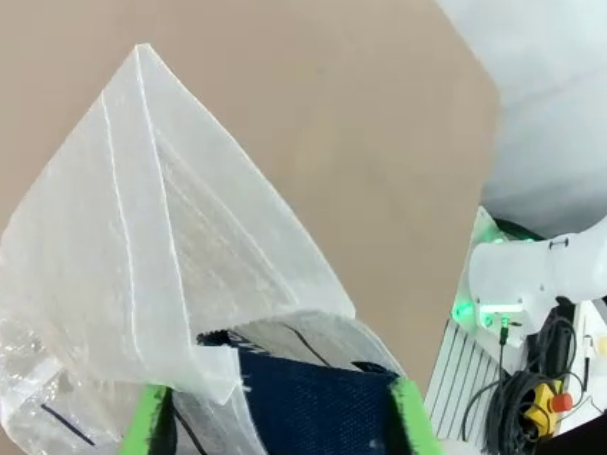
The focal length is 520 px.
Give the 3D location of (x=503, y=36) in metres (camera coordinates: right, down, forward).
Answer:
(0.514, -0.496, 1.214)

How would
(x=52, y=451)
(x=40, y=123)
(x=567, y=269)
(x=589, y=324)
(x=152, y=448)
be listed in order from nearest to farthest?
(x=152, y=448)
(x=52, y=451)
(x=40, y=123)
(x=567, y=269)
(x=589, y=324)

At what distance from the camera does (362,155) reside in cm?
52.7

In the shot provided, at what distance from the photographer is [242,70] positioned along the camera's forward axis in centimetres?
44.6

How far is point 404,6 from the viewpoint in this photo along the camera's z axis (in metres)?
0.64

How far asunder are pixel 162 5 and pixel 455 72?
17.42 inches

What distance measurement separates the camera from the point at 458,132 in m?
0.66

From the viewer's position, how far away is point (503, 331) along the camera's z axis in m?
0.81

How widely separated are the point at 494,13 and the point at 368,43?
2.575 ft

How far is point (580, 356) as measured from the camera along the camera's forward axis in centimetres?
105.0

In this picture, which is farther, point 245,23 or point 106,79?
point 245,23

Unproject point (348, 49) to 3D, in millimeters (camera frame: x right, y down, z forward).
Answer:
(50, -195, 546)

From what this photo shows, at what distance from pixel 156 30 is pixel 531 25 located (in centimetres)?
107.6

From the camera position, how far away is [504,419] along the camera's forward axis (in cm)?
81.7

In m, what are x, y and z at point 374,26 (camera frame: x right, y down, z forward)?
(0.085, -0.240, 0.586)

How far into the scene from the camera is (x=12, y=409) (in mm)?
267

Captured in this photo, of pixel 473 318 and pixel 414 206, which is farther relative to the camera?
pixel 473 318

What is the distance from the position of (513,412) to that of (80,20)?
0.87m

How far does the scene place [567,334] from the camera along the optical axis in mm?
1014

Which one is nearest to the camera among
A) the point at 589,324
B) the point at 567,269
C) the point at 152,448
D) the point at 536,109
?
the point at 152,448

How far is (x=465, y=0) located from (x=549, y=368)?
87.8 cm

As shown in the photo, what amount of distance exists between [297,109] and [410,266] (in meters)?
0.20

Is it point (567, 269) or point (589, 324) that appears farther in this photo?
point (589, 324)
